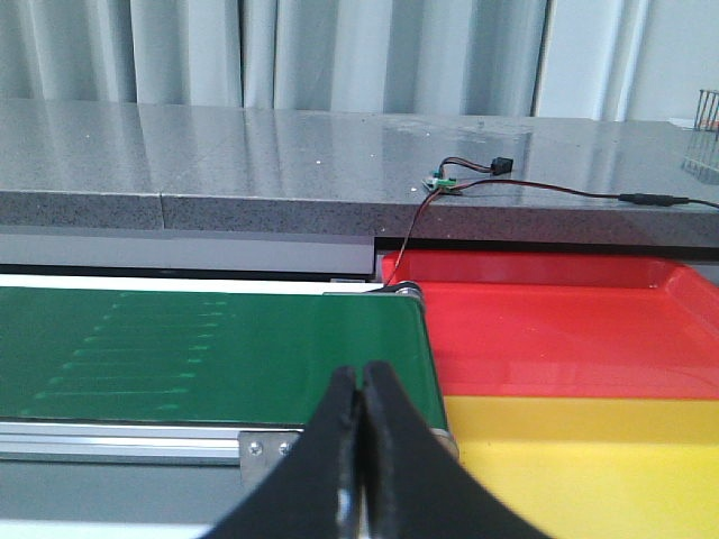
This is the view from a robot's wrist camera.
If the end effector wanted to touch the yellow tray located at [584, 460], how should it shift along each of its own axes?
right: 0.144 meters / down: 0.181 meters / forward: 0.197 meters
